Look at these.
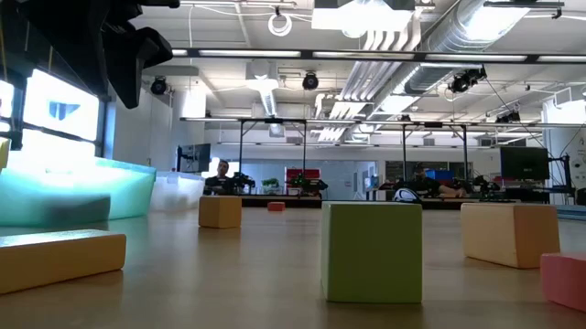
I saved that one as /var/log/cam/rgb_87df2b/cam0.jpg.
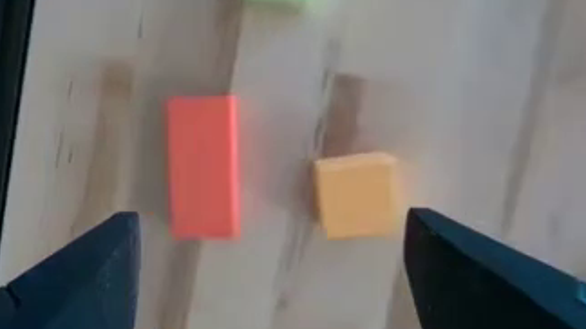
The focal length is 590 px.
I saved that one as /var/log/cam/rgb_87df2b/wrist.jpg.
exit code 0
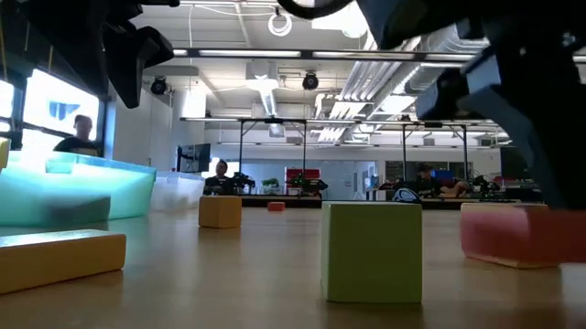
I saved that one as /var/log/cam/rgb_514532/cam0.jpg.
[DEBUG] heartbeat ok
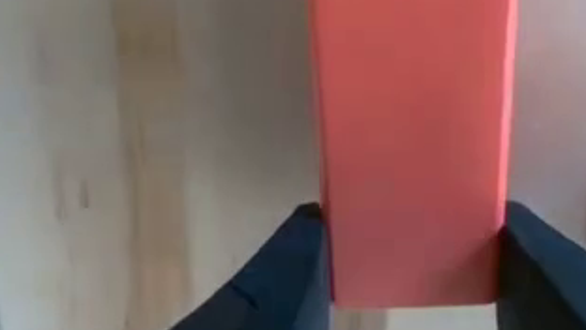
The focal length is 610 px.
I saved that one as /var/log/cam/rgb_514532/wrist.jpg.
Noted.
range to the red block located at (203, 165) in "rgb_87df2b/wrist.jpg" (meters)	0.246
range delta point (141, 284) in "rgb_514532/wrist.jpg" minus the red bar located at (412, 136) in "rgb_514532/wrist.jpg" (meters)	0.058
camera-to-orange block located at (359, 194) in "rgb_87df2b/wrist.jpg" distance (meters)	0.237
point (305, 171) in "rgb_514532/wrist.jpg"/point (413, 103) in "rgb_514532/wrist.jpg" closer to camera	point (413, 103) in "rgb_514532/wrist.jpg"
